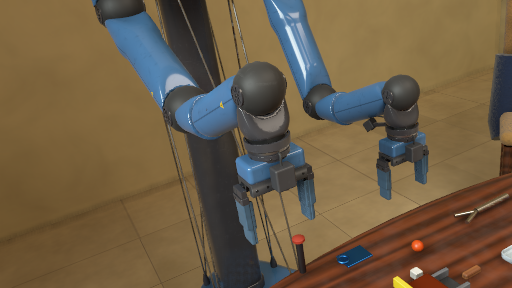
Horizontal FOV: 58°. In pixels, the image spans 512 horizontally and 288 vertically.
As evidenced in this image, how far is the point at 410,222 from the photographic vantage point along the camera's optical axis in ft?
3.724

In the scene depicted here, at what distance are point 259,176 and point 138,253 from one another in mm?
2113

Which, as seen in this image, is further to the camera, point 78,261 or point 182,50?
point 78,261

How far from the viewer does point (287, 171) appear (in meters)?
0.652

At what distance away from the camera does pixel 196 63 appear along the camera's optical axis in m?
1.392

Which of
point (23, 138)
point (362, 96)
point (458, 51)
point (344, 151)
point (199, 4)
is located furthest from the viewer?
point (458, 51)

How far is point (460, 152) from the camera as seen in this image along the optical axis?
10.073ft

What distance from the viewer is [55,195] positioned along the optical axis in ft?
9.823

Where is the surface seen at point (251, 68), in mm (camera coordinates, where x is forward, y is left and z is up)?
(617, 6, 101)

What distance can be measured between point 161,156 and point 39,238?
929mm

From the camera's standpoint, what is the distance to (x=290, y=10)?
1.225 meters

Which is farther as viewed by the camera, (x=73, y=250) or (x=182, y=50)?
(x=73, y=250)

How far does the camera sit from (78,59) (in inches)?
110.62

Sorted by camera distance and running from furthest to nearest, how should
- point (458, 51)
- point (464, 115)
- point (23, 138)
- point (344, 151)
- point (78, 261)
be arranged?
1. point (458, 51)
2. point (464, 115)
3. point (344, 151)
4. point (23, 138)
5. point (78, 261)

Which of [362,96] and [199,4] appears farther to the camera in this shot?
[199,4]

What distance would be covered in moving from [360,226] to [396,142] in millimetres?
1602

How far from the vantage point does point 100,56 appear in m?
2.862

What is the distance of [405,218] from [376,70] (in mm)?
2914

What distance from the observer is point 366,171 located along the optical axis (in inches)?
119.36

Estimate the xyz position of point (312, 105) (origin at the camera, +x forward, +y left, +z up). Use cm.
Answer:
(121.9, -15.0, 10.2)

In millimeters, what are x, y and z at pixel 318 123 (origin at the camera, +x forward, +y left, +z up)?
(3776, -513, 168)

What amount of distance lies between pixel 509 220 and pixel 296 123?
8.633 ft

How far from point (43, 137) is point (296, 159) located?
2.576m
